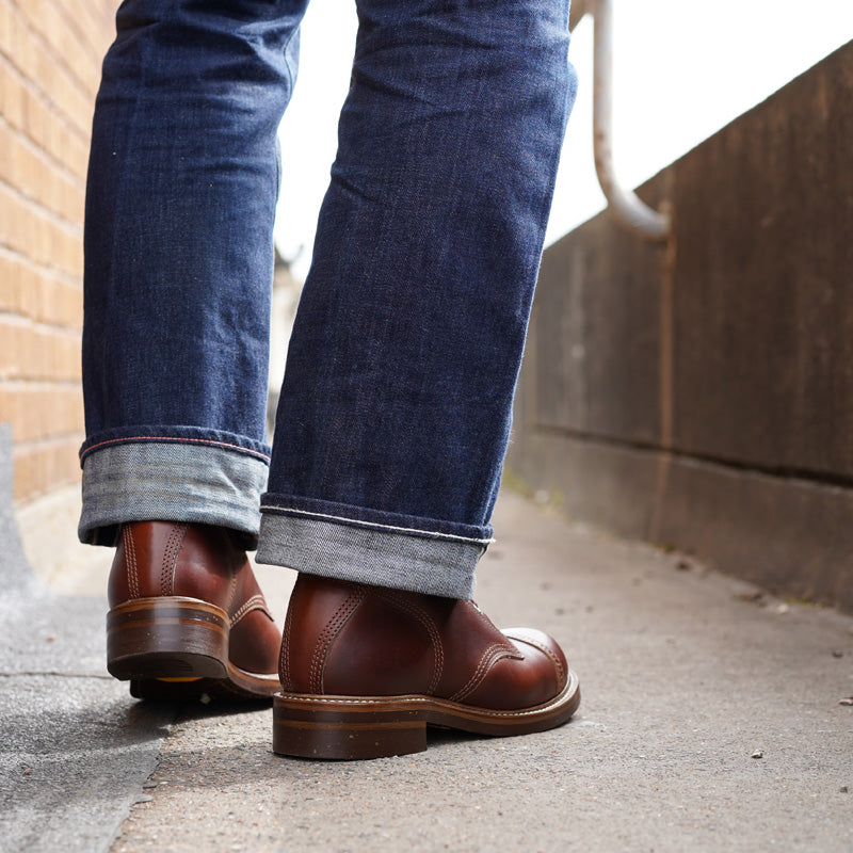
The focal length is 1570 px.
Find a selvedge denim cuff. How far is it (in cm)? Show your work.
Position in the image: (369, 553)
Endpoints: (260, 536), (473, 570)
Size in pixels = √((473 - 260)² + (570 - 536)²) = 216 px
True size ≈ 18.2 cm
Distance = focal length · true size / size in pixels = 1570 · 18.2 / 216 = 132.3 cm
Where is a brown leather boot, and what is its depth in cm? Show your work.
Position in the image: (407, 673)
Endpoints: (279, 669), (576, 679)
Size in pixels = √((576 - 279)² + (679 - 669)²) = 297 px
True size ≈ 25.8 cm
Distance = focal length · true size / size in pixels = 1570 · 25.8 / 297 = 136.4 cm
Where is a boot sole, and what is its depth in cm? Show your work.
Position in the image: (397, 723)
Endpoints: (273, 729), (576, 708)
Size in pixels = √((576 - 273)² + (729 - 708)²) = 304 px
True size ≈ 26.2 cm
Distance = focal length · true size / size in pixels = 1570 · 26.2 / 304 = 135.3 cm
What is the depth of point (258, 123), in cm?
152.0
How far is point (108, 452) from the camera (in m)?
1.44
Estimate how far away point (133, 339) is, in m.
1.44
